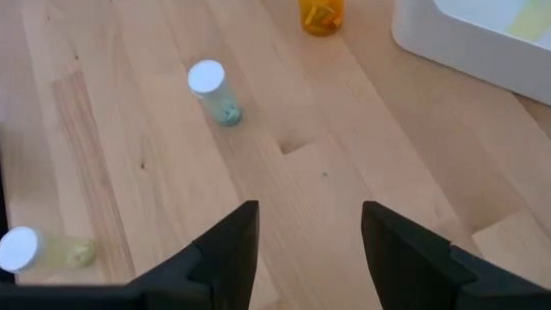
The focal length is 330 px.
pixel 204,66 depth ... 9.2 inches
depth reading for pixel 329,173 ... 10.2 inches
range pixel 147,259 to pixel 352,262 ... 6.1 inches
greater camera distance (pixel 352,262, pixel 179,141) ... pixel 179,141
pixel 315,287 depth estimate ... 9.2 inches
distance from camera to pixel 186,195 ... 10.6 inches
pixel 147,259 camera distance ... 10.1 inches
